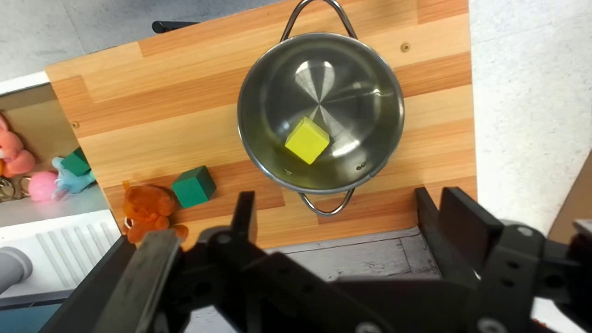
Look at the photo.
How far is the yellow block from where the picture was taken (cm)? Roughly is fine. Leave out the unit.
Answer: 30
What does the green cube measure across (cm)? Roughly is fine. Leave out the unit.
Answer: 4
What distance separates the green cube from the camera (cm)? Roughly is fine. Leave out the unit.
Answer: 33
